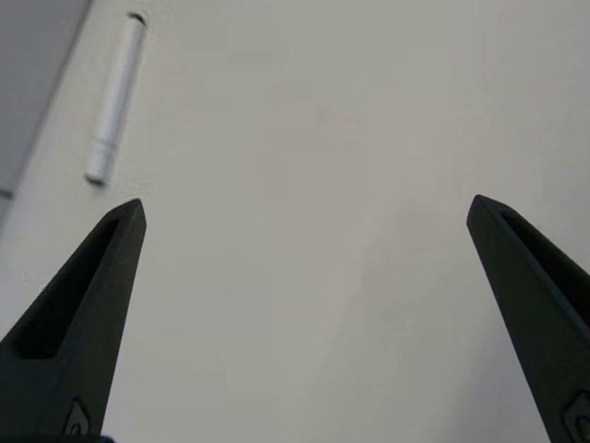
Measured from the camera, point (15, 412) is six centimetres away.
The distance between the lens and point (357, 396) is thirty-one centimetres.
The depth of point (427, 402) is twenty-nine centimetres.
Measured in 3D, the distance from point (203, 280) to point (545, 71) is twenty-eight centimetres.
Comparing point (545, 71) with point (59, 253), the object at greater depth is point (59, 253).
